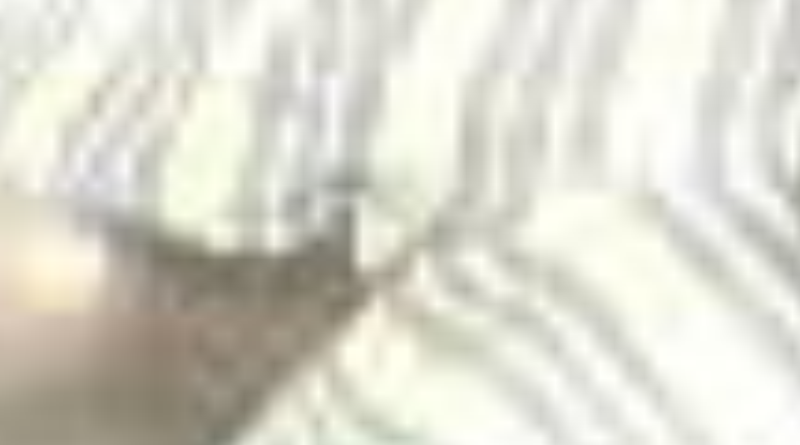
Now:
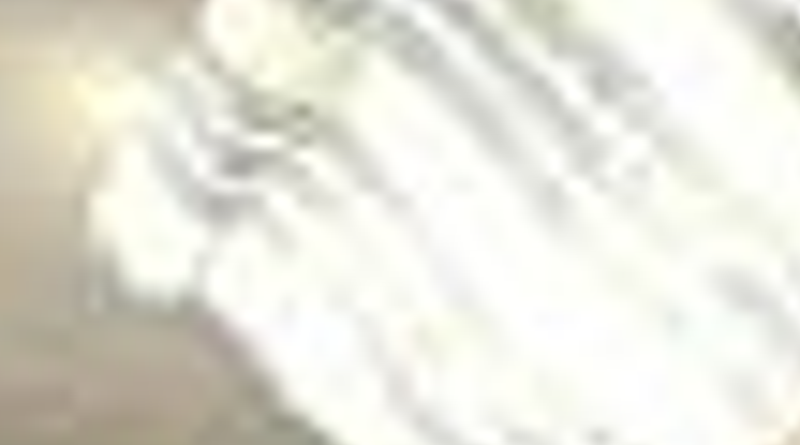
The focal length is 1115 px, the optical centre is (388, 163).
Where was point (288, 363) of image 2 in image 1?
out of view
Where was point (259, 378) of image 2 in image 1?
out of view
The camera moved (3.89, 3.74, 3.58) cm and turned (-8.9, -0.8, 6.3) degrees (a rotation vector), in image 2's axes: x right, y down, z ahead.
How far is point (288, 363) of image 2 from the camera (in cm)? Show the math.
Same point in image 1: out of view, so can't triangulate
Estimated depth ≈ 28.2 cm
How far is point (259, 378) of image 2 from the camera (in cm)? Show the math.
Same point in image 1: out of view, so can't triangulate
Estimated depth ≈ 29.5 cm
